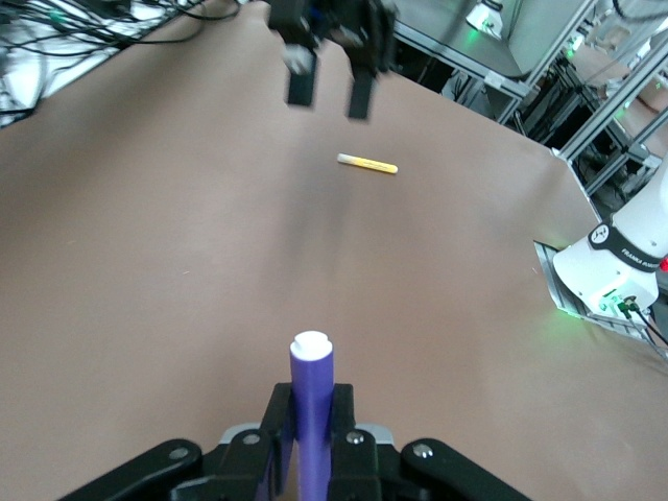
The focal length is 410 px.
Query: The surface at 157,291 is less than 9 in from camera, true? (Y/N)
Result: N
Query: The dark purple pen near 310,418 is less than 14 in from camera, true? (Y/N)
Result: Y
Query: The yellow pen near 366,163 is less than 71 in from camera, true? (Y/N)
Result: Y
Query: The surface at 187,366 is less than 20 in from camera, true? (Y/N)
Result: Y
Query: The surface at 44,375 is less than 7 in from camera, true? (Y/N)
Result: N
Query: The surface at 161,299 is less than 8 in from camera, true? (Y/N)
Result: N
